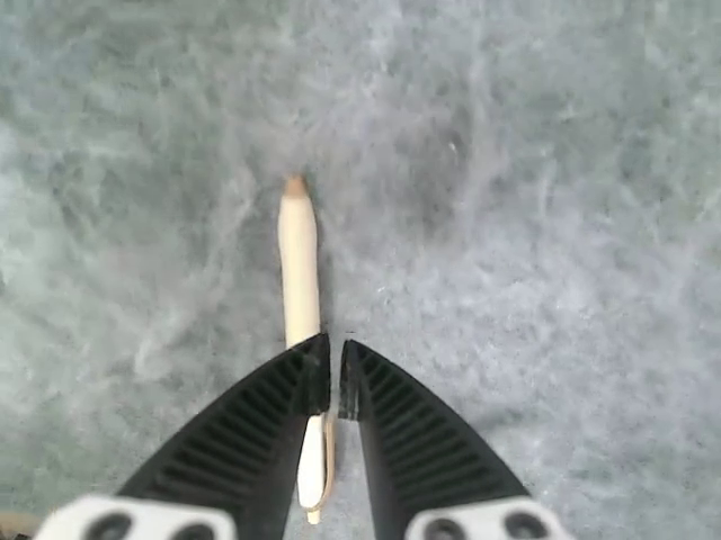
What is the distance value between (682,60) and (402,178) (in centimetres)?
7.8

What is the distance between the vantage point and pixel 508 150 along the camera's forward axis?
142mm

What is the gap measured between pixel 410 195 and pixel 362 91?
32 millimetres

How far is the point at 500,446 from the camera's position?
0.641ft

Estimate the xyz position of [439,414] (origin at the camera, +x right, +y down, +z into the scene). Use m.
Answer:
(0.014, 0.029, 0.104)

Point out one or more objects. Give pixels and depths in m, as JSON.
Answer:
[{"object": "pencil", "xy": [300, 258], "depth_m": 0.153}]

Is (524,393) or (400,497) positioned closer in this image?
(400,497)

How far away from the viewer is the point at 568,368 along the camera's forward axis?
0.178 m

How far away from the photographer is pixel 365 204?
150 millimetres

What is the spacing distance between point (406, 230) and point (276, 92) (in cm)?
5.3

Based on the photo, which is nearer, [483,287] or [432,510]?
[432,510]

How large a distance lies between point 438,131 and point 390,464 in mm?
89

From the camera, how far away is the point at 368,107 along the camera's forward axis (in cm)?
13.7

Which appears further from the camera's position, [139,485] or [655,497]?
[655,497]

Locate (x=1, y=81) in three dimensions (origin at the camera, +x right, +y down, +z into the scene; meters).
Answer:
(-0.099, -0.051, 0.135)

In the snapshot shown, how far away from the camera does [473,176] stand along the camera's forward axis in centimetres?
14.6

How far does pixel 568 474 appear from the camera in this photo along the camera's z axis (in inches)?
7.97

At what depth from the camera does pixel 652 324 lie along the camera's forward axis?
0.170m
